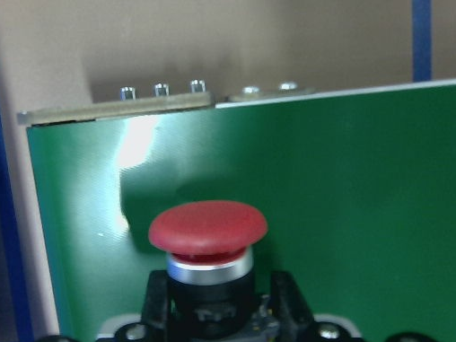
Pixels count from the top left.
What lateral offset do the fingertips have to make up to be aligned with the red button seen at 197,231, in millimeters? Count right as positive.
-11

